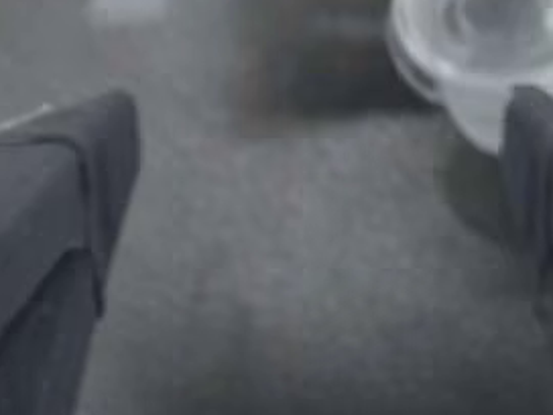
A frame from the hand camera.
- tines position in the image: No tines in this image.
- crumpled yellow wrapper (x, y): Not found.
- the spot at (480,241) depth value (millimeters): 253
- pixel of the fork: No fork in view.
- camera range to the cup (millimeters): 237
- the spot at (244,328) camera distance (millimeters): 251
